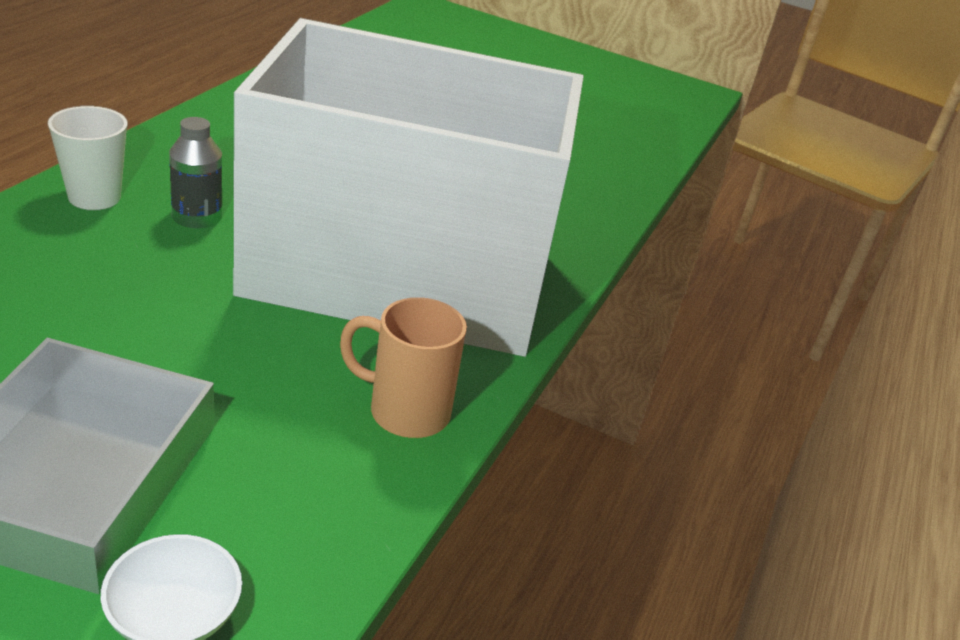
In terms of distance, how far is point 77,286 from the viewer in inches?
38.54

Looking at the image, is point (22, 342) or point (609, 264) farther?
point (609, 264)

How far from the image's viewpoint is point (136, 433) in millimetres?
829

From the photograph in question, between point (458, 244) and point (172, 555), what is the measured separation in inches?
14.92

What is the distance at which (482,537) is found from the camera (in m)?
1.860

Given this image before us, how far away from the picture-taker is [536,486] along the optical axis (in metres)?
1.987

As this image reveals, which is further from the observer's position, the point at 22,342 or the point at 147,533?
the point at 22,342

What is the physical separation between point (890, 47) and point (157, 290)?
6.802 feet

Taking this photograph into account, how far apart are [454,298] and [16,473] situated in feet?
1.351

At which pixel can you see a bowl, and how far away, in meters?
[171, 589], 0.711 meters

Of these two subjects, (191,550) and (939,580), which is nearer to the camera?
(939,580)

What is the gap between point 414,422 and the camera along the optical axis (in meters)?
0.868

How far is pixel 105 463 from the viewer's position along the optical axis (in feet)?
2.616

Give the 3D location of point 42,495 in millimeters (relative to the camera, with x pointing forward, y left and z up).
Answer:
(762, 334, -134)

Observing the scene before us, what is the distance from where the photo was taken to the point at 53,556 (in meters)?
0.690

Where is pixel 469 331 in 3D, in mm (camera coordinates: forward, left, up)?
(989, 10, -11)

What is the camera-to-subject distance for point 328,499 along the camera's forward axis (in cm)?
80.6

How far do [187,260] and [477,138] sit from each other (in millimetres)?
359

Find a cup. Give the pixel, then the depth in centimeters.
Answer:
[92, 157], 104.6 centimeters
